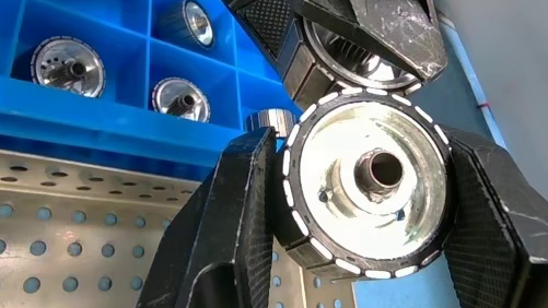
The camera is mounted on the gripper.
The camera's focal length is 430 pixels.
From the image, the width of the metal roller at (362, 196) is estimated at 0.03 m.
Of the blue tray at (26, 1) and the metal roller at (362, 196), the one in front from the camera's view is the metal roller.
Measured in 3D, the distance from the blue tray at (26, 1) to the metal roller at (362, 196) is 0.18 m.
